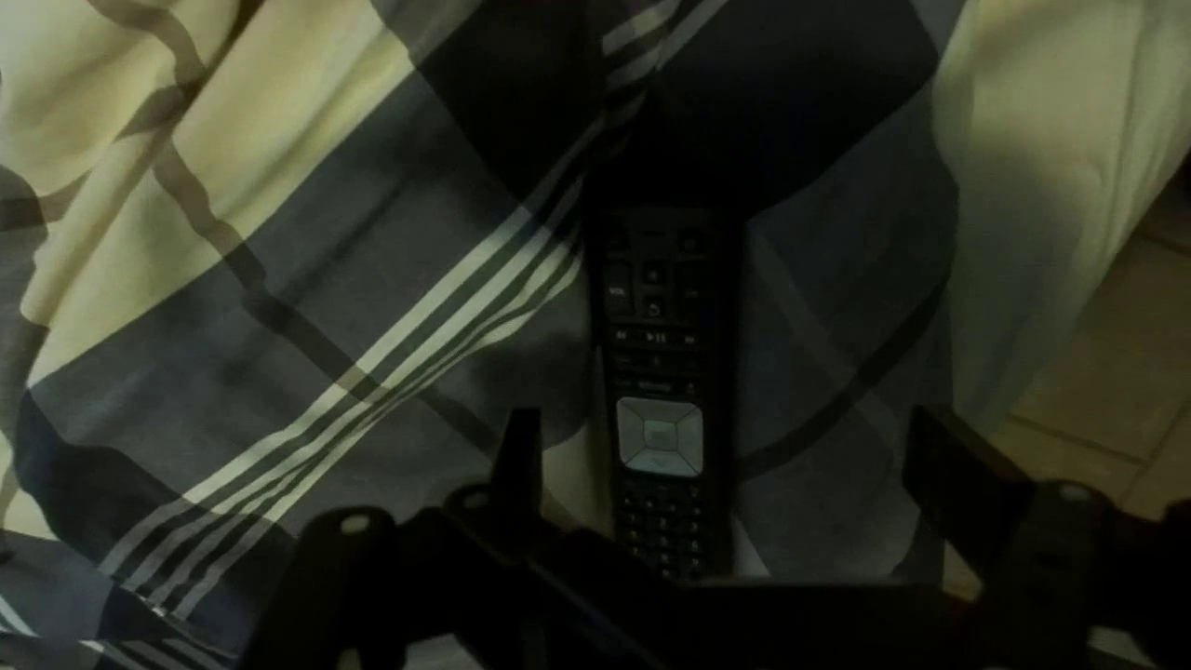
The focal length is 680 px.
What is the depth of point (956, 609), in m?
0.090
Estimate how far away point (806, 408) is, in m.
0.249
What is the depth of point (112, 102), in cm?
19.3
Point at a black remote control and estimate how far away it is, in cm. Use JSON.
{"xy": [663, 249], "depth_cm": 22.9}
